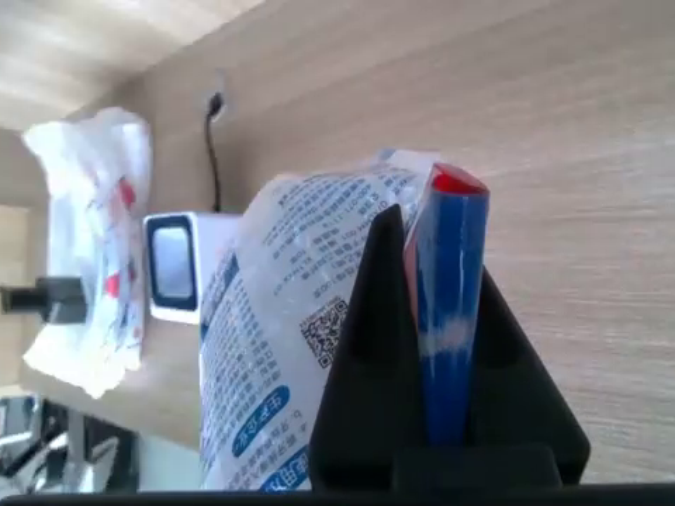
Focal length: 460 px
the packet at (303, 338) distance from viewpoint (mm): 115
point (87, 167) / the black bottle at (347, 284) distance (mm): no black bottle visible
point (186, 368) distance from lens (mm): 533
